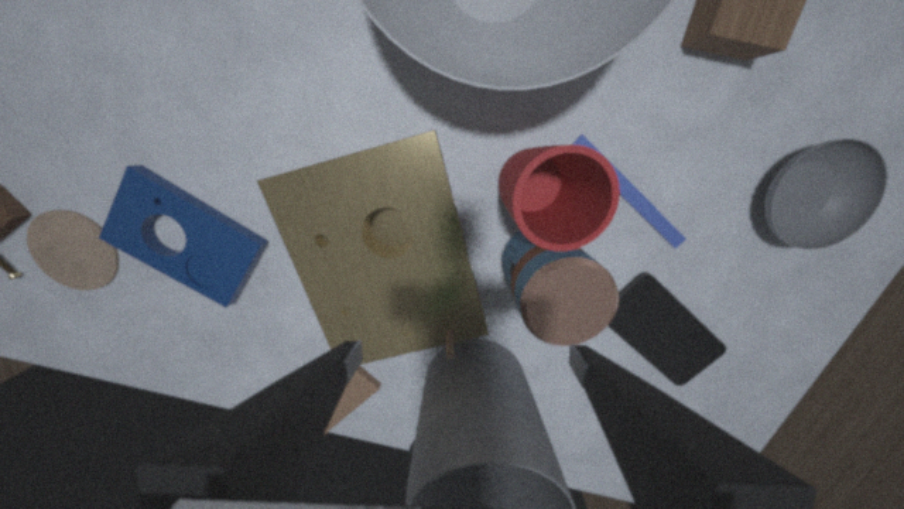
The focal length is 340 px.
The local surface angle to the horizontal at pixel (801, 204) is 0 deg.
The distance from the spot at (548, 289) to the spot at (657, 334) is 21.2 centimeters.
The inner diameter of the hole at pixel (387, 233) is 4.7 centimeters.
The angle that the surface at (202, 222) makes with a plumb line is 89 deg.
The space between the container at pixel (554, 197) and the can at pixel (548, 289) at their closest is 0.6 centimeters.
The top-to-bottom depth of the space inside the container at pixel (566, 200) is 10.1 centimeters.
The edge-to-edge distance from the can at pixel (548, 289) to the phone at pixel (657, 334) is 5.7 centimeters.
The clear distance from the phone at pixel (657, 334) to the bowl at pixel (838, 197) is 10.3 centimeters.
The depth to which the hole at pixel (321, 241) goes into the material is 1.8 centimeters.
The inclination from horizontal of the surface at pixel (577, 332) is 0 deg.
